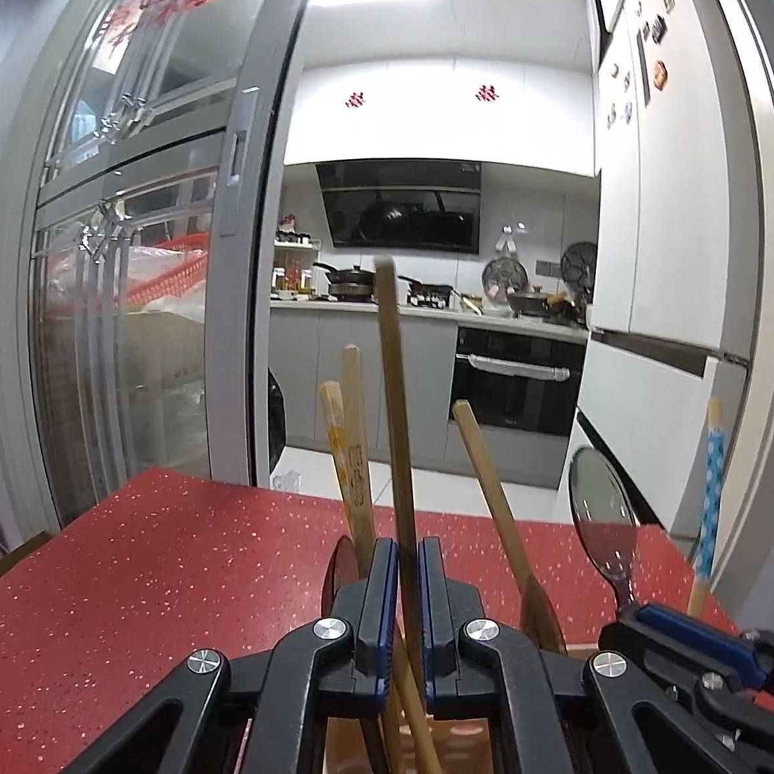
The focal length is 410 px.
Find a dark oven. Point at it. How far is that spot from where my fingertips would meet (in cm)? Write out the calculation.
Where the fingertips would meet: pixel (409, 550), depth: about 13.1 cm
Dark oven: pixel (516, 382), depth: about 178.9 cm
Forward = object depth - fingertip depth = 178.9 - 13.1 = 165.8 cm
Right of the fingertips: about 48.2 cm
Down from the fingertips: about -31.5 cm
Straight-line distance = sqrt(forward^2 + right^2 + down^2) = sqrt(165.8^2 + 48.2^2 + (-31.5)^2) = 175.5 cm
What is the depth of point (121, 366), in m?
0.573
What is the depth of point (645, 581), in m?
0.376
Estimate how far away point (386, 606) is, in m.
0.087
